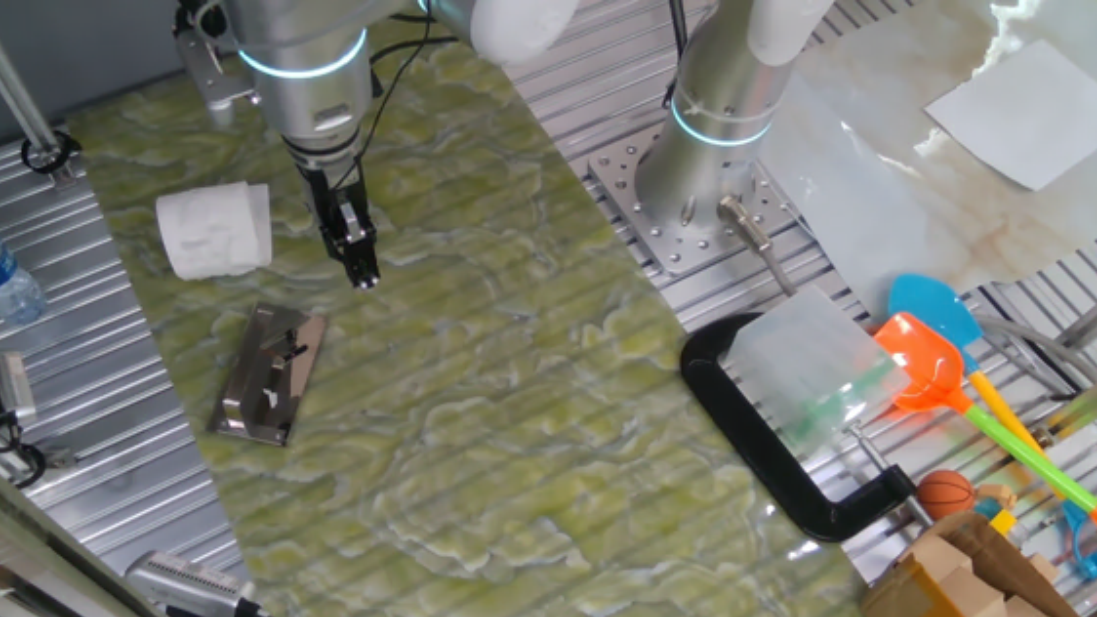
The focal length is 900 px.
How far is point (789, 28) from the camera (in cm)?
92.0
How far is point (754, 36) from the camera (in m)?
0.927
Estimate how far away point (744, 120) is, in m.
1.045
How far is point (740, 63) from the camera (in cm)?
97.1
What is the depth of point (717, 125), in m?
1.057
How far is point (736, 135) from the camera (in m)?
1.068
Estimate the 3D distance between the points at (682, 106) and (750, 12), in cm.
18.2
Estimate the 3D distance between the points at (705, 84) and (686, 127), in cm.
7.7
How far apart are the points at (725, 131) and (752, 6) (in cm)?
18.8
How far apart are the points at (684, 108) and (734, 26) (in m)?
0.144
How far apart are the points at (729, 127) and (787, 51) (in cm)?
11.6
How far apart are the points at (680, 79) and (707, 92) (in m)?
0.052
